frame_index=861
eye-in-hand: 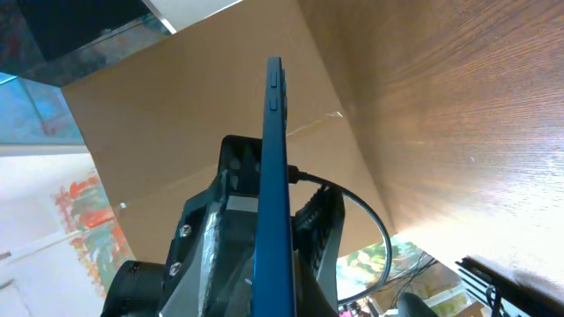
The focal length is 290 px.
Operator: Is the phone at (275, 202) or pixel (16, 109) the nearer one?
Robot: the phone at (275, 202)
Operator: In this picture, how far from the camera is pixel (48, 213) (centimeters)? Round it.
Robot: 249 cm
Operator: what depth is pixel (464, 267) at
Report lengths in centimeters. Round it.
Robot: 48 cm
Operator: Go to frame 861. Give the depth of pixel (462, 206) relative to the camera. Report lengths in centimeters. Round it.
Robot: 44 cm
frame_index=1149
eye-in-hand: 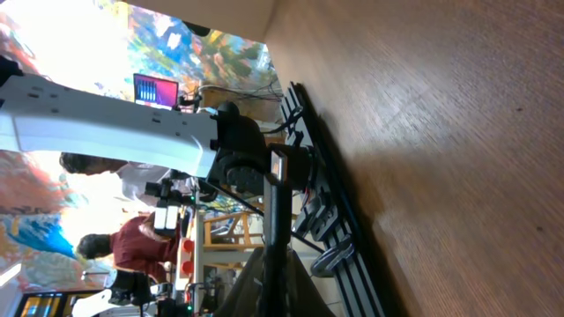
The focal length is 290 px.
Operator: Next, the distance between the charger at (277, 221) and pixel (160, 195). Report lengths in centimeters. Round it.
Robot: 156 cm
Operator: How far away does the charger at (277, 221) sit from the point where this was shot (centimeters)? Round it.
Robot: 9 cm
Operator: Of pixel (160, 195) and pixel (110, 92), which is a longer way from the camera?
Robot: pixel (110, 92)
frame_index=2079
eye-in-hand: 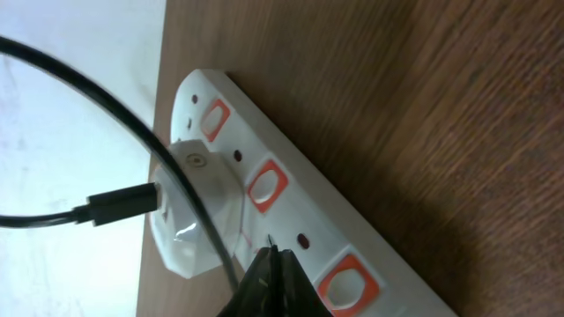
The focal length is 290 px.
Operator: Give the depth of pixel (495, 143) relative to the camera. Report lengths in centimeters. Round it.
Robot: 9 cm
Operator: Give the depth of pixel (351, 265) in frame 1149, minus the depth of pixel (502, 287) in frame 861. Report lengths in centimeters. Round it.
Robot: -10 cm
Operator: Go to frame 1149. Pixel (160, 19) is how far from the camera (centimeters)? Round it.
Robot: 206 cm
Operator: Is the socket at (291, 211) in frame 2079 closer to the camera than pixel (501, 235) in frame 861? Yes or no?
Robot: yes
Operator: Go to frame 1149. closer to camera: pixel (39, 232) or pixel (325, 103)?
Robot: pixel (325, 103)
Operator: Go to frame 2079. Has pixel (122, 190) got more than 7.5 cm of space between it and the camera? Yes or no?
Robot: yes
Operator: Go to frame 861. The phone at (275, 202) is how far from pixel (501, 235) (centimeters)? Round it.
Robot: 42 cm
